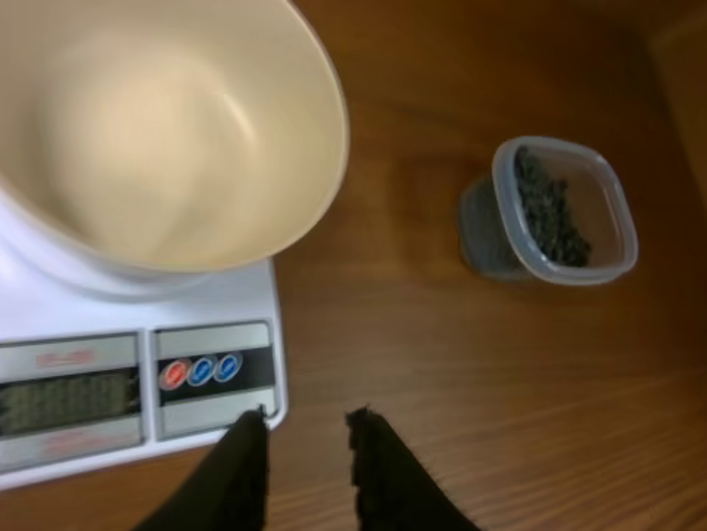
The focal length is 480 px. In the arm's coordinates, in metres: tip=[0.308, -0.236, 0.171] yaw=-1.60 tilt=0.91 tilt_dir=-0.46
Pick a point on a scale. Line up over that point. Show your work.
Scale: at (117, 362)
Going straight down, the gripper lands at: (151, 433)
Error right in the picture ≈ -0.021 m
Error up in the picture ≈ 0.032 m
Picture right, in the arm's axes = (cos(yaw), sin(yaw)) = (cos(-1.60), sin(-1.60)) = (-0.029, -1.000)
Picture up, in the arm's axes = (-sin(yaw), cos(yaw)) = (1.000, -0.029)
Move = error right × picture right + error up × picture up = -0.021 × (-0.029, -1.000) + 0.032 × (1.000, -0.029) = (0.033, 0.020) m
Target = tip + move = (0.308, -0.236) + (0.033, 0.020) = (0.341, -0.216) m
Distance to move = √(0.033² + 0.020²) = 0.039 m
Lined up to begin with (within 0.02 m)? 0.039 ≥ 0.02, so no
